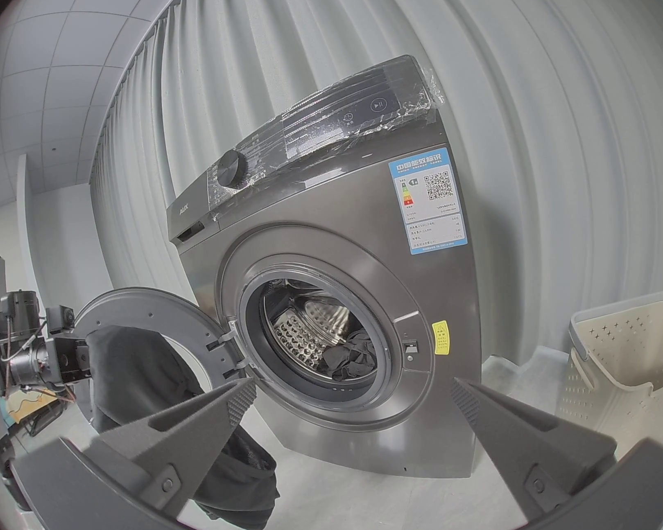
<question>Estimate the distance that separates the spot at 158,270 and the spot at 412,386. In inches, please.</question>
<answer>roughly 74.7 inches</answer>
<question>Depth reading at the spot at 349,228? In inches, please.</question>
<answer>roughly 10.4 inches</answer>
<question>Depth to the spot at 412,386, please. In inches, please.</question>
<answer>roughly 11.8 inches</answer>
